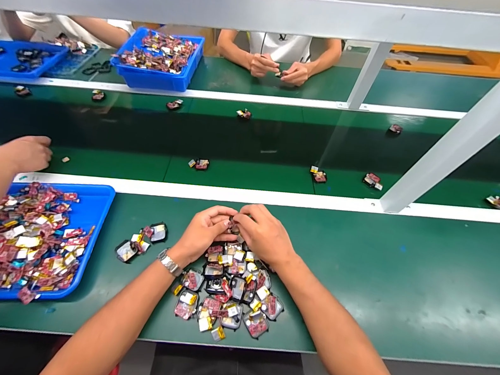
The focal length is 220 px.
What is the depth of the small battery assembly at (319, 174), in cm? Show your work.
Opposite edges: (317, 166), (317, 183)
Actual size ≈ 4.7 cm
Apparent size = 183 − 166 = 17 px
Depth = focal length × actual size / apparent size = 220 × 4.7 / 17 = 60.8 cm
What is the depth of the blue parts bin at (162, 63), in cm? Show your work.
Opposite edges: (111, 59), (200, 59)
Actual size ≈ 36.1 cm
Apparent size = 200 − 111 = 89 px
Depth = focal length × actual size / apparent size = 220 × 36.1 / 89 = 89.2 cm
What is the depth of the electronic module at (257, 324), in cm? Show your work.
Opposite edges: (248, 311), (260, 335)
Actual size ≈ 5.0 cm
Apparent size = √((260 − 248)² + (335 − 311)²) = 27 px
Depth = focal length × actual size / apparent size = 220 × 5.0 / 27 = 40.7 cm
